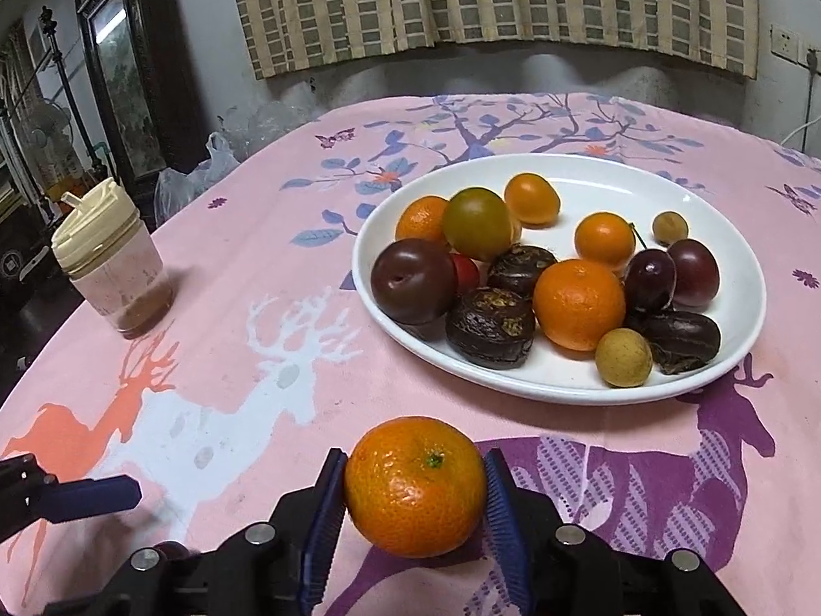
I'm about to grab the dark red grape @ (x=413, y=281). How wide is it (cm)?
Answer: Around 4.0 centimetres across.
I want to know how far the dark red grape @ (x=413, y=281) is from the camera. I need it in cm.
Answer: It's about 17.2 centimetres away.
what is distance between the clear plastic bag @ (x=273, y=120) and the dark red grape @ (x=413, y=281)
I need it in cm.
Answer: About 117.7 centimetres, straight-line.
